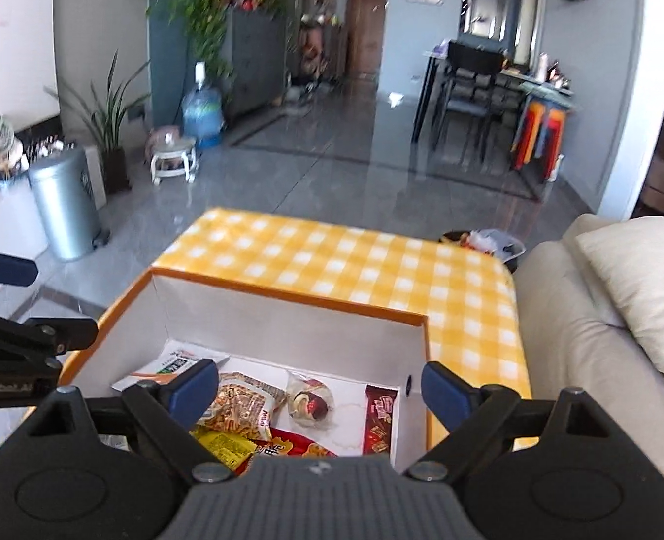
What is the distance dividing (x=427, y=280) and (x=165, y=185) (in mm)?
1627

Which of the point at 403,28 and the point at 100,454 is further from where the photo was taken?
the point at 403,28

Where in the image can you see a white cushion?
(657, 301)

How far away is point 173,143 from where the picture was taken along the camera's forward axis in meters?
1.77

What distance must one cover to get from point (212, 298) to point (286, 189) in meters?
1.51

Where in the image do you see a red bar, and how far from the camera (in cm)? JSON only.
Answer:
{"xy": [379, 424], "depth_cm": 34.6}

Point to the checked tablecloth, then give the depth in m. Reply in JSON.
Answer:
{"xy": [351, 261], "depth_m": 0.596}

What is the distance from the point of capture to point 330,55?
466.2 centimetres

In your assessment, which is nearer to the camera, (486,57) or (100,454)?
(100,454)

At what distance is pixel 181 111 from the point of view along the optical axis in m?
2.31

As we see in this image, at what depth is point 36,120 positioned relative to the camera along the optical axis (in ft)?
3.90

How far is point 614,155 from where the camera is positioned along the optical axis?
1596 mm

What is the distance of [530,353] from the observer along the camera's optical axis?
0.64 meters

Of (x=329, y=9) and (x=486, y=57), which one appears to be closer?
(x=486, y=57)

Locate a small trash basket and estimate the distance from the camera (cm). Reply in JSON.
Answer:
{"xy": [484, 241], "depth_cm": 95.1}

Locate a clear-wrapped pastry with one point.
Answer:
(310, 402)

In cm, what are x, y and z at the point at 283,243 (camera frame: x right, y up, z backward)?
(-8.2, 4.4, -62.6)

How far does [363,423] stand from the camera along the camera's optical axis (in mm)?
361

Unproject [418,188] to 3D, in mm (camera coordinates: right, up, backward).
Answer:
(481, 450, -1982)

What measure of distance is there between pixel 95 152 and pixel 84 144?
0.689 ft

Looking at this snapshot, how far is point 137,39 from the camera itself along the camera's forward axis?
164.8 centimetres

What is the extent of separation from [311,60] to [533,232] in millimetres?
3926

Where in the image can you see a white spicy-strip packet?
(169, 367)
